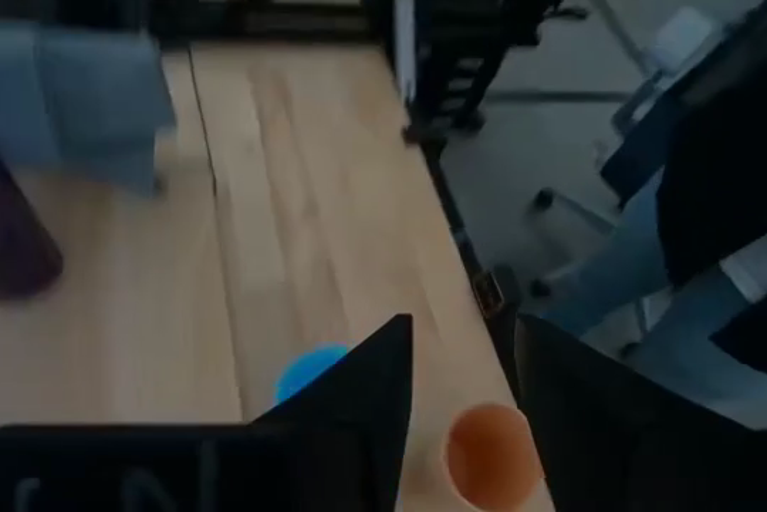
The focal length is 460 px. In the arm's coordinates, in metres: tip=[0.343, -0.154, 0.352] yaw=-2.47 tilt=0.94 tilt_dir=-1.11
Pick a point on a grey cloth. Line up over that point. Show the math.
Grey cloth: pixel (71, 98)
Where the gripper would land: (333, 493)
Gap right in the image ≈ -0.235 m
Gap up in the image ≈ 0.240 m
Image right, in the arm's axes = (cos(yaw), sin(yaw)) = (cos(-2.47), sin(-2.47)) = (-0.783, -0.622)
Image up, in the arm's axes = (-sin(yaw), cos(yaw)) = (0.622, -0.783)
Move = gap right × image right + gap up × image up = -0.235 × (-0.783, -0.622) + 0.240 × (0.622, -0.783) = (0.333, -0.042) m
New position = tip + move = (0.343, -0.154) + (0.333, -0.042) = (0.676, -0.196) m
Distance to move = √(0.333² + (-0.042)²) = 0.336 m
Already lined up (within 0.02 m)? 0.336 ≥ 0.02, so no
